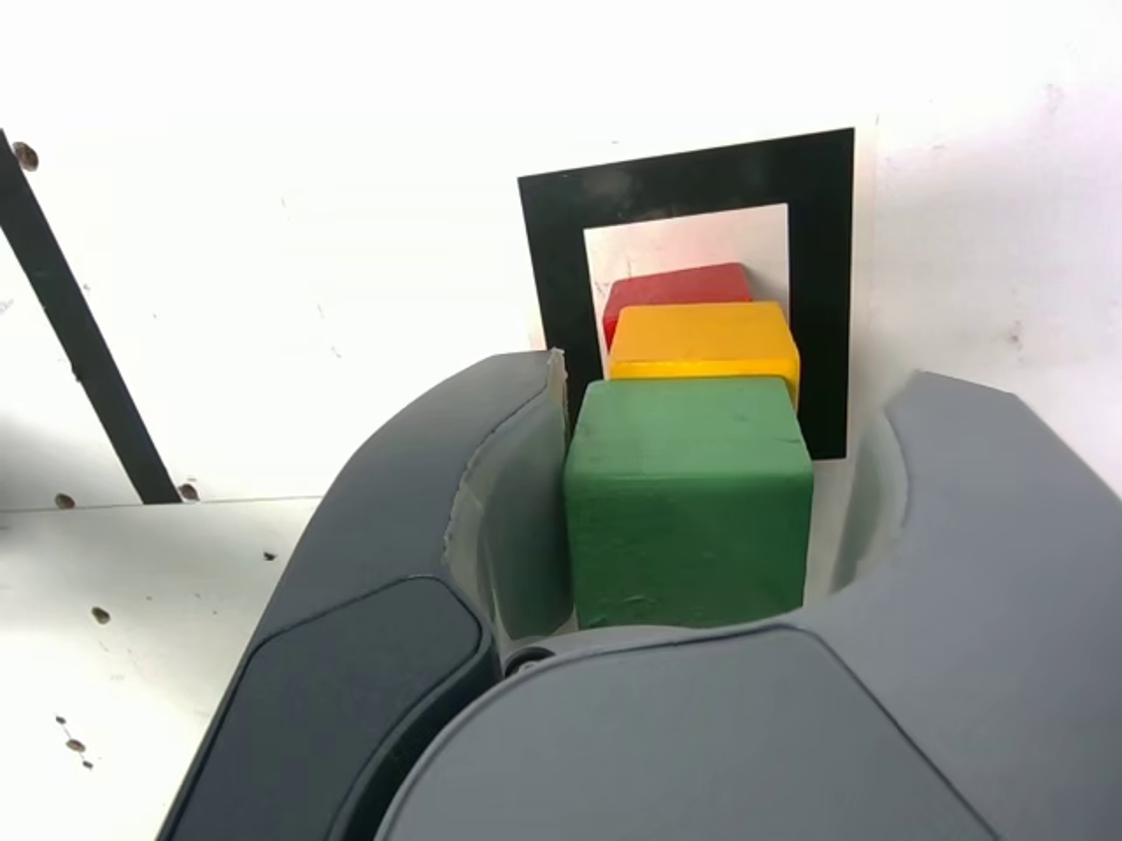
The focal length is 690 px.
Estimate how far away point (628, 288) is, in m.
0.21
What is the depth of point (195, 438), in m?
0.27
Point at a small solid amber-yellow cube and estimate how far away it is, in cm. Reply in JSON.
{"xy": [705, 340], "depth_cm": 15.3}
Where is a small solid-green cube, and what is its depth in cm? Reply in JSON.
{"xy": [689, 500], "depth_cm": 11.2}
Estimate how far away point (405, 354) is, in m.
0.24
